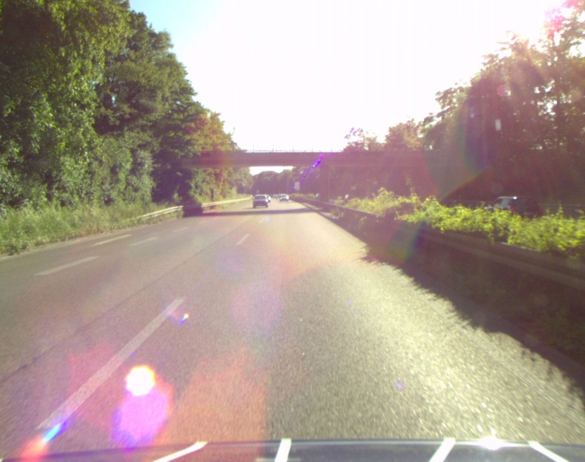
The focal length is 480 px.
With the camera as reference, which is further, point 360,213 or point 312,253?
point 360,213

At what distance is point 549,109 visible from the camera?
142 ft

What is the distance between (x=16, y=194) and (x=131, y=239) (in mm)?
5128

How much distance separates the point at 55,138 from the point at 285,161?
33.7m

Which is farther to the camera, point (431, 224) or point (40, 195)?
point (40, 195)

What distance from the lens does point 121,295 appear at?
846 cm

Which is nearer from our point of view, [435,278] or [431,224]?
[435,278]

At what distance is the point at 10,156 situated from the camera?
19256mm

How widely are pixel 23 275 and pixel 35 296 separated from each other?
3.00 m

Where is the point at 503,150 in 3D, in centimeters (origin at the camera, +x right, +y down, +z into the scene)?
(1858, -713, 4235)

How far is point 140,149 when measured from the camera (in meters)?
38.1

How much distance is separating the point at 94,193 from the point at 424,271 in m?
23.6

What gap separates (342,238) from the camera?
17.3 m

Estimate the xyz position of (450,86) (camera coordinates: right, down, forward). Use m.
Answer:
(22.68, -20.82, 68.20)

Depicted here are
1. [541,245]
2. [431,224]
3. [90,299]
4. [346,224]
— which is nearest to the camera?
[541,245]

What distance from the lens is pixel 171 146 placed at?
48.7m

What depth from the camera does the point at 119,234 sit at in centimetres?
2223

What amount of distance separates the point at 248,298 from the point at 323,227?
15.1 m

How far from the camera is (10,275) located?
11076 mm

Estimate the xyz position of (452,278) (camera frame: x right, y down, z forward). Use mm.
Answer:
(2833, 815, 8660)

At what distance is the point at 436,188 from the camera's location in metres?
68.3

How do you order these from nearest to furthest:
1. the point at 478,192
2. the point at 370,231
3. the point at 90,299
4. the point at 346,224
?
1. the point at 90,299
2. the point at 370,231
3. the point at 346,224
4. the point at 478,192

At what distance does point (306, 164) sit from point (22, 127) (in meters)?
37.0
